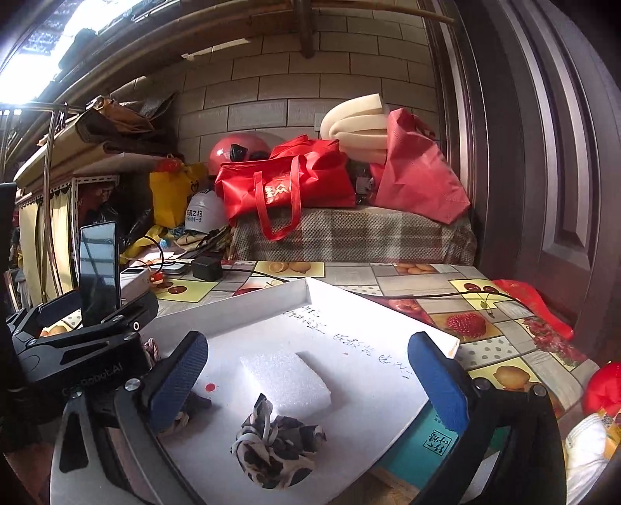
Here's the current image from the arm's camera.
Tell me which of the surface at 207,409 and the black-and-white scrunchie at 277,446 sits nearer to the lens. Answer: The black-and-white scrunchie at 277,446 is the nearer one.
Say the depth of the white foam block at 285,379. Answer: It's about 19.1 cm away.
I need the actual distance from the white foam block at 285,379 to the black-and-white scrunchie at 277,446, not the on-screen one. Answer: Roughly 7.6 cm.
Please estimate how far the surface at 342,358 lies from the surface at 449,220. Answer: Straight line: 51.0 cm.
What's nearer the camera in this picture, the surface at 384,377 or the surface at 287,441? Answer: That would be the surface at 287,441.
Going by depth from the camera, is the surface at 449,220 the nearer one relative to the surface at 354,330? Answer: No
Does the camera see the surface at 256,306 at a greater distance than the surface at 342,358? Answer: Yes
